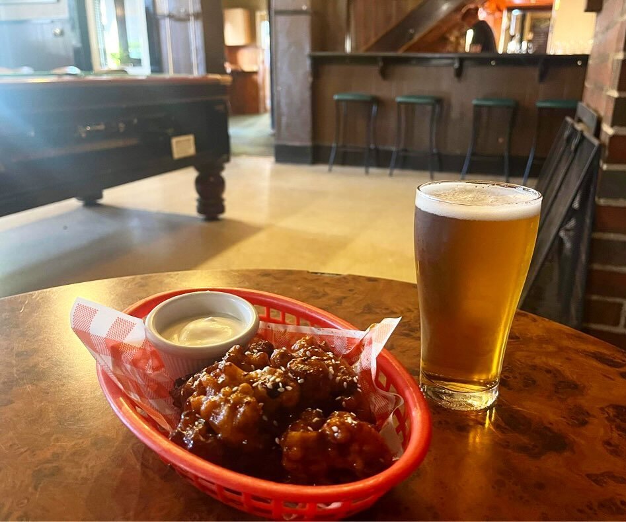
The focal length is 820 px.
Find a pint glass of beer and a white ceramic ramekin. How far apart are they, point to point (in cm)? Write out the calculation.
Pint glass of beer: pixel (470, 282), depth ≈ 48.9 cm
White ceramic ramekin: pixel (192, 308), depth ≈ 53.4 cm
Offset in the image plane ≈ 17.3 cm
Depth offset = 53.4 − 48.9 = 4.5 cm
Straight-line distance = √(offset in the image plane² + depth offset²) = √(17.3² + 4.5²) = 17.9 cm
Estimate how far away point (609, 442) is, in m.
0.470
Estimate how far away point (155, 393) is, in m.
0.489
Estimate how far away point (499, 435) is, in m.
0.477
